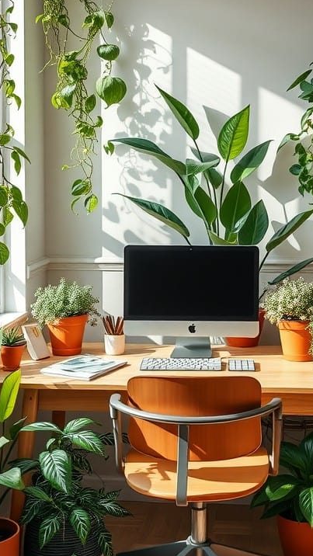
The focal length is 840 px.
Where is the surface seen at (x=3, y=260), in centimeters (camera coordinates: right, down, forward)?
(-53, -6, 289)

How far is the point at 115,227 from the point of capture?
372 cm

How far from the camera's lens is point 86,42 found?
360cm

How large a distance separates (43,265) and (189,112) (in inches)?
36.5

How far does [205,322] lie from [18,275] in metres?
0.81

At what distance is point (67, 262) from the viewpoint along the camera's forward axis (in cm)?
377

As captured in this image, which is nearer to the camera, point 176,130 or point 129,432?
point 129,432

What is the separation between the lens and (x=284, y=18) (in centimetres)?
349

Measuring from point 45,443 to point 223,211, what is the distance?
1.32 meters

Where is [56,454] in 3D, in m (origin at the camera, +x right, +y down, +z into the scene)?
(-0.32, 0.56, 2.68)

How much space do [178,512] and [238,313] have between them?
99 cm

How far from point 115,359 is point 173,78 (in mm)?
1241

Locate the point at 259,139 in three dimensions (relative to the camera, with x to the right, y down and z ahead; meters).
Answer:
(0.44, -0.59, 3.56)

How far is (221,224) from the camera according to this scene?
3554mm

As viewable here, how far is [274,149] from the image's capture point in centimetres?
355

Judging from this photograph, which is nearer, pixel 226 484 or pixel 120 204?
pixel 226 484

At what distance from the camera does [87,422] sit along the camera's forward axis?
2828mm

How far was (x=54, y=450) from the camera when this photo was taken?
2.75 m

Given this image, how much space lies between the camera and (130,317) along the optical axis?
10.7ft

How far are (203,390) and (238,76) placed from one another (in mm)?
1557

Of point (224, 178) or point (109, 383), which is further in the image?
point (224, 178)
